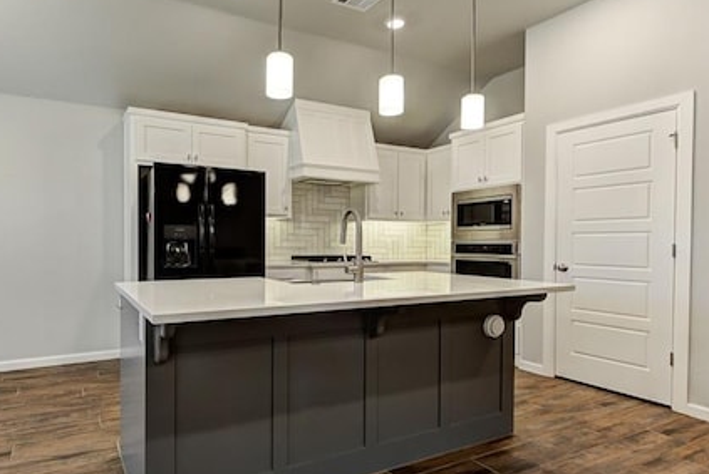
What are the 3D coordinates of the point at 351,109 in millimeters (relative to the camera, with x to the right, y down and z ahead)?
(-70, -1360, 5290)

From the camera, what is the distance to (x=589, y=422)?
309 centimetres

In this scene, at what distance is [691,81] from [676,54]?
22 cm

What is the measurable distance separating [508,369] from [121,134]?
387 centimetres

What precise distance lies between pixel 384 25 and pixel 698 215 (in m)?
2.66

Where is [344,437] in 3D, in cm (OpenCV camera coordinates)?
(-6, 92, 218)

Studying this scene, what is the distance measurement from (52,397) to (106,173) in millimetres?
2106

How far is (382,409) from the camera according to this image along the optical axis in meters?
2.30

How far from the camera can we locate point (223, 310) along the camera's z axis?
1.48 m

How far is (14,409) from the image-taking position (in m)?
2.92

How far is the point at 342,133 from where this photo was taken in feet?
17.1

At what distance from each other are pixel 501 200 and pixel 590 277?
1071mm

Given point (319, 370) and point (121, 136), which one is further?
point (121, 136)

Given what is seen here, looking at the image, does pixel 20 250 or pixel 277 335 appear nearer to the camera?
pixel 277 335

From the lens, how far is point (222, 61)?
4216 mm

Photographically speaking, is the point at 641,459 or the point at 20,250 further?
the point at 20,250

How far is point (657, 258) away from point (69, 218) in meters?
4.66

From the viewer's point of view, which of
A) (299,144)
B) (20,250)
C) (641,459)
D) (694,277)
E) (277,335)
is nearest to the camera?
(277,335)

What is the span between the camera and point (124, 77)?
4.07 m

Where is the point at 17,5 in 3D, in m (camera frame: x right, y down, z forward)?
(-2.40, -1.64, 3.24)

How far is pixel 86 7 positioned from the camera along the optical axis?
3.41 metres

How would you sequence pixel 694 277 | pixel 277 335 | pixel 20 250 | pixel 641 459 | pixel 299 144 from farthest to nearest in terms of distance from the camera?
pixel 299 144, pixel 20 250, pixel 694 277, pixel 641 459, pixel 277 335

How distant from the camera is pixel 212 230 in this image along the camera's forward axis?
13.6ft
